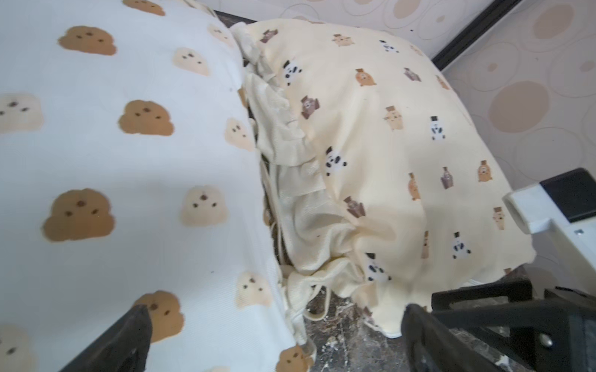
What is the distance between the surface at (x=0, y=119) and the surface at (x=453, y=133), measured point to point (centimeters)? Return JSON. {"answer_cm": 46.2}
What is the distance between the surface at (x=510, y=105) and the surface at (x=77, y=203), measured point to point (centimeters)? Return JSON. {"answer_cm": 78.7}
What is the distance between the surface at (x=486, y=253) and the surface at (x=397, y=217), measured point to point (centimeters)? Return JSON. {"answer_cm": 17.4}
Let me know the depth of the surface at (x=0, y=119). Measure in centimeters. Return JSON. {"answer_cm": 14.7}
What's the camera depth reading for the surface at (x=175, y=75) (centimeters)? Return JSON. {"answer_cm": 21.9}
